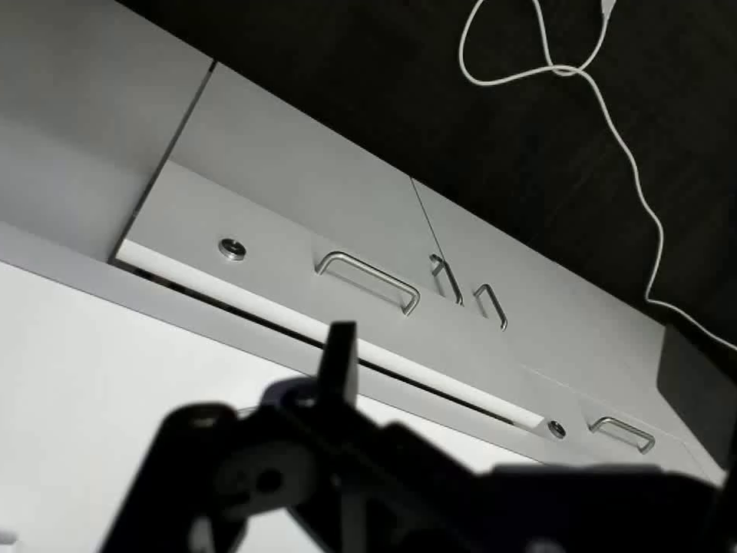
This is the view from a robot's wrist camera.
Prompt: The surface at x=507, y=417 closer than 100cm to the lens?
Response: Yes

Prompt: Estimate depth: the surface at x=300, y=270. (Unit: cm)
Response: About 52.4cm

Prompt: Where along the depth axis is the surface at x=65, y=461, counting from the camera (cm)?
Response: About 45.5cm

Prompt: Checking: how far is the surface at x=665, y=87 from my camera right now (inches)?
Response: About 48.5in

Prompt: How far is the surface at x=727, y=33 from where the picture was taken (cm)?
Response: About 118.3cm

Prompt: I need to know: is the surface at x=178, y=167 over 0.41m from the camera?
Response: Yes

